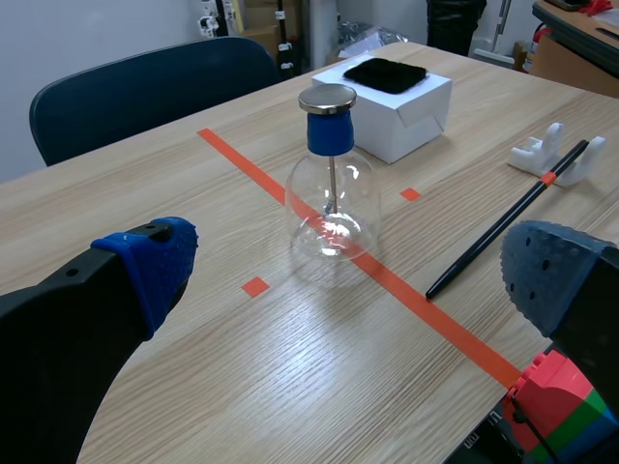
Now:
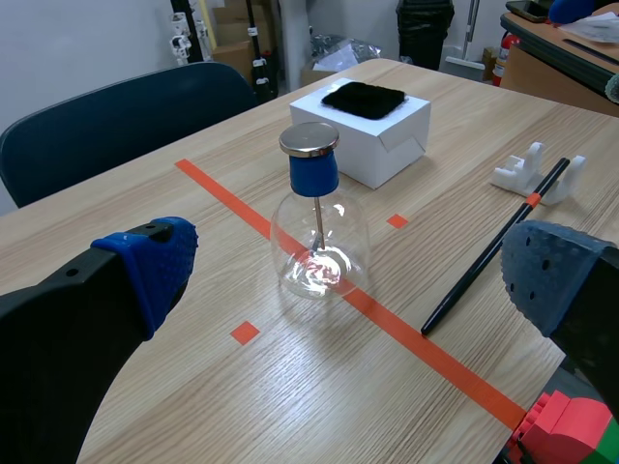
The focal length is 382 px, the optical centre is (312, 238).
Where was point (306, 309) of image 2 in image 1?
[315, 269]
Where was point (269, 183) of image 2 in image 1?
[287, 153]
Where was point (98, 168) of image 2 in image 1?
[123, 134]
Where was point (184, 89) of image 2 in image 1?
[209, 62]
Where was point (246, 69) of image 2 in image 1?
[271, 52]
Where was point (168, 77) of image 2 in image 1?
[195, 50]
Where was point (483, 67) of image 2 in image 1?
[512, 61]
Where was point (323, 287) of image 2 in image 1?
[333, 250]
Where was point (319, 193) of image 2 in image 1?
[334, 153]
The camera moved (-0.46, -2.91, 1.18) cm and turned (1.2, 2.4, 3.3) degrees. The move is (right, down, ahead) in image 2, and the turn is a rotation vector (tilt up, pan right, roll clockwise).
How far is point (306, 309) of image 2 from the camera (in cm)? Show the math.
Match in image 1: (315, 269)
Lens distortion: small
With the camera's turn undone = (315, 269) rotated by (-1.2, -2.4, -3.3) degrees = (301, 277)
Parallax in y = 277 - 309 = -32 px
Pixels from centre = 277 - 238 = 39 px
Depth = (focal length * move down - pixels from centre * move ahead) / parallax = (382 * (-2.91) - 39 * 1.18) / (-32) = (-1111.62 - 46.02) / (-32) = -1157.64 / (-32) = 36.2 cm
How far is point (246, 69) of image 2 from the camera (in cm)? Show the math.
Match in image 1: (271, 52)
Lens distortion: small
With the camera's turn undone = (271, 52) rotated by (-1.2, -2.4, -3.3) degrees = (245, 64)
Parallax in y = 64 - 69 = -5 px, too small to triangulate
Depth: about 220.3 cm
